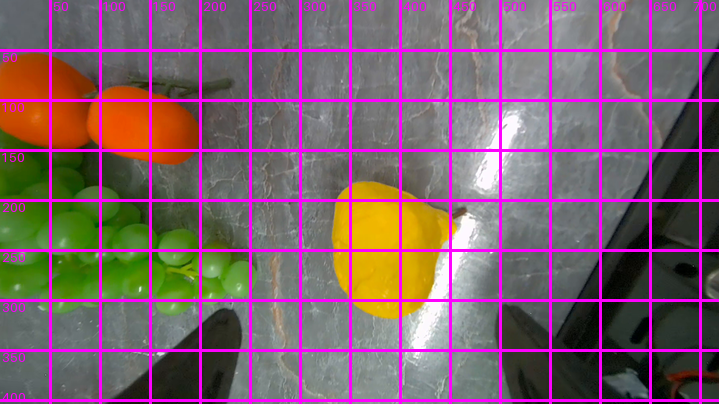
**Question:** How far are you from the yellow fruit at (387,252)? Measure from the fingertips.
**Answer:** about 24 mm

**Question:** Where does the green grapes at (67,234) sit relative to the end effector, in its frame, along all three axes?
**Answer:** 136 mm left, then 3 mm up, then 39 mm forward

